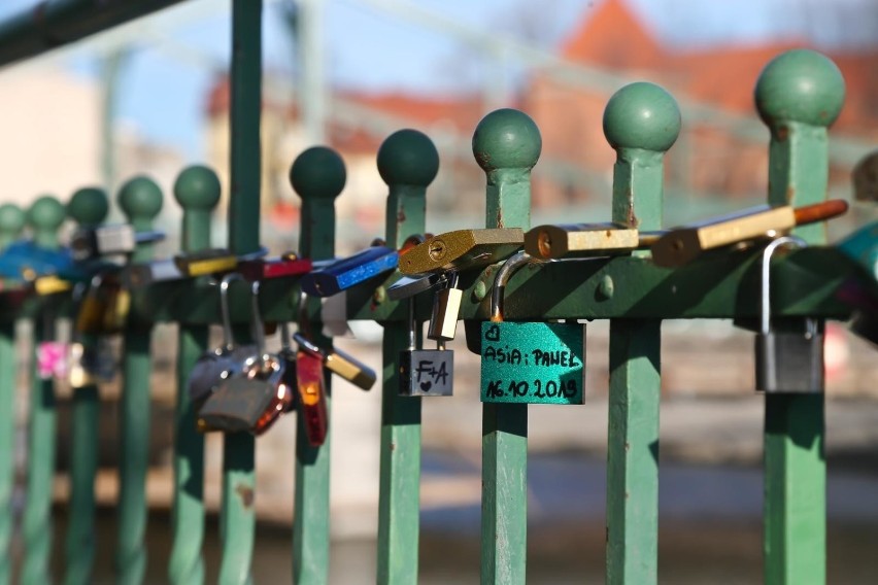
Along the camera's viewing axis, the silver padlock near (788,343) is 28.9 in out.
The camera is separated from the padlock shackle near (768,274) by 29.8 in.
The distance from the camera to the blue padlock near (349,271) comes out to 37.4 in.
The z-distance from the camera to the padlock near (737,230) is 29.2 in.
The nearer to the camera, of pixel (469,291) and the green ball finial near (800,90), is the green ball finial near (800,90).
